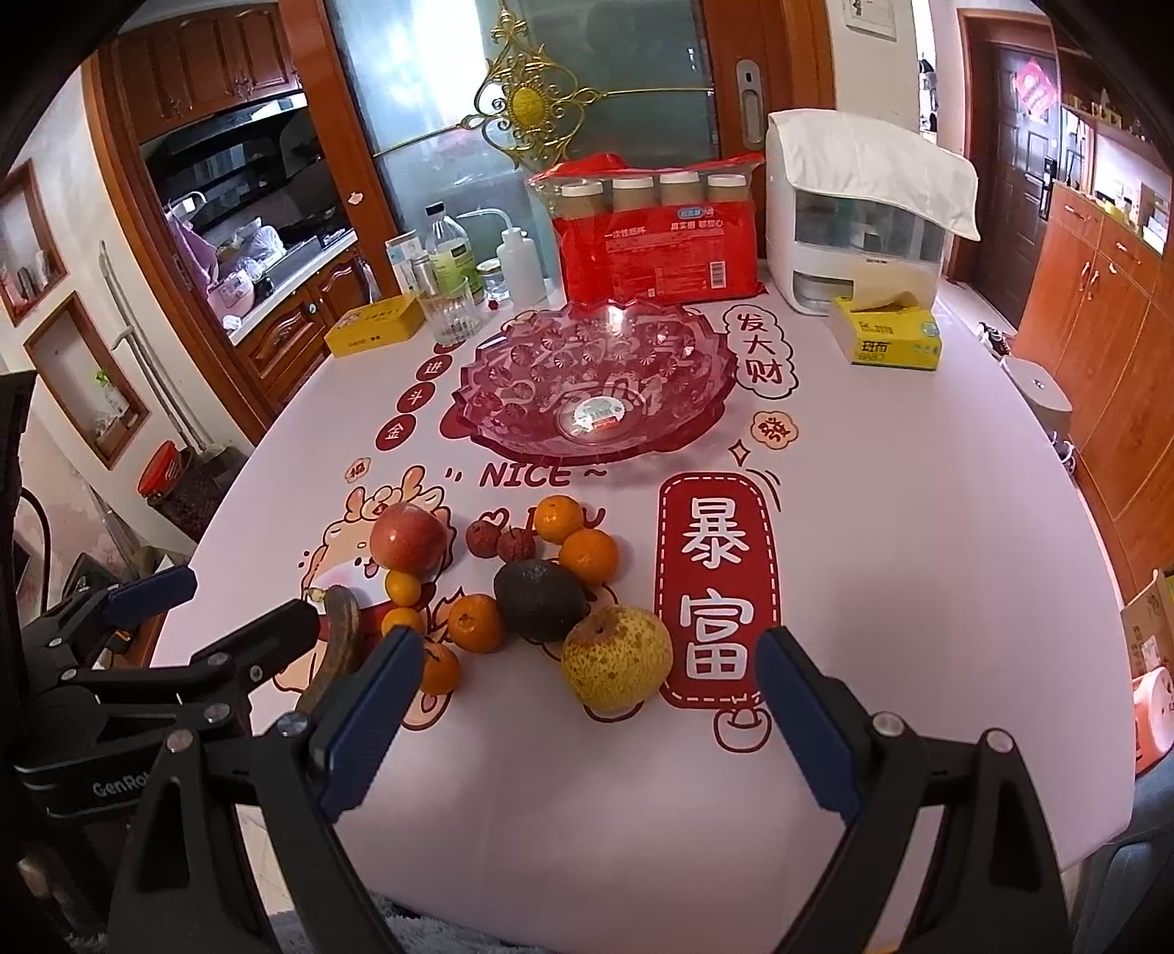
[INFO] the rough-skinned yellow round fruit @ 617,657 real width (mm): 69
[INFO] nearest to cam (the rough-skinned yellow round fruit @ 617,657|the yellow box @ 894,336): rough-skinned yellow round fruit
